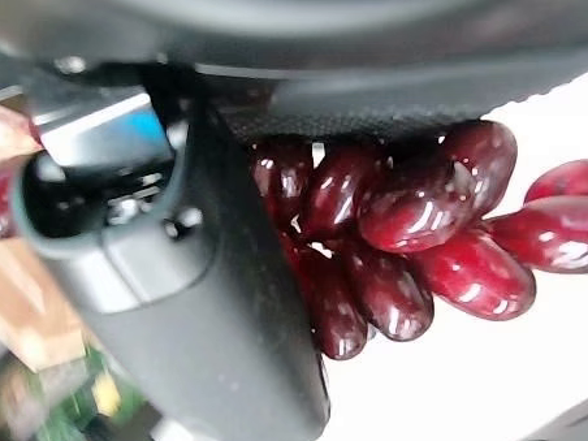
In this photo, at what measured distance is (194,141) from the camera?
0.189 ft

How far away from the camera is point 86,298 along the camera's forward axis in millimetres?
57

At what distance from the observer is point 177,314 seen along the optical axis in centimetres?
5.9

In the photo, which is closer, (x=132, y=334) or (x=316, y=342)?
(x=132, y=334)

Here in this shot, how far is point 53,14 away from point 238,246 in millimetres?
36

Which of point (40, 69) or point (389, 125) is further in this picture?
point (389, 125)

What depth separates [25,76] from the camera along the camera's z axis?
2.20 inches

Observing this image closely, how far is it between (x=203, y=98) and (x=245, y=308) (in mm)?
34

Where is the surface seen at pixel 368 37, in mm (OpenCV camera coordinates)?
(9, -22, 51)

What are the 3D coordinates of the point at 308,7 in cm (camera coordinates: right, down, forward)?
(0.2, -2.3, 4.6)

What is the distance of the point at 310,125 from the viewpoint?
0.078 metres

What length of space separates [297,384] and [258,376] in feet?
0.044

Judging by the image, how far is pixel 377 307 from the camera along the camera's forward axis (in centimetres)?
9.2

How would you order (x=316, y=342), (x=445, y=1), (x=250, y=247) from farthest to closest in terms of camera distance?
(x=316, y=342), (x=250, y=247), (x=445, y=1)

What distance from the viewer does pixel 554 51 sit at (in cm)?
5.5

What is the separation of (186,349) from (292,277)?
2.5 cm

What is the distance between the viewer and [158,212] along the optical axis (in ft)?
0.175
